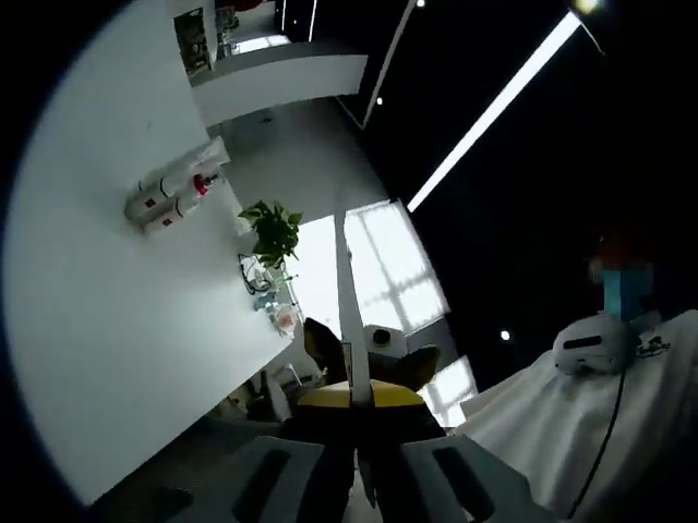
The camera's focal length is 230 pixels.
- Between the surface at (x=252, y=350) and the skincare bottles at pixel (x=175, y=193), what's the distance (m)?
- Approx. 0.56 metres
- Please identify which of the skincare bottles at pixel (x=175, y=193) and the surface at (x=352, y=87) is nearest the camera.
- The skincare bottles at pixel (x=175, y=193)
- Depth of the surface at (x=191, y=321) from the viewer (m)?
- Approx. 0.35 metres
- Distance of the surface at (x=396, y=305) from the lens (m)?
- Approx. 2.75 metres
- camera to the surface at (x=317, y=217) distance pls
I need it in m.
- Approx. 2.66 metres
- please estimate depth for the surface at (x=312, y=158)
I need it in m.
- Approx. 2.77 metres
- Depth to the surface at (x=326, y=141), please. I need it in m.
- Approx. 2.88 metres
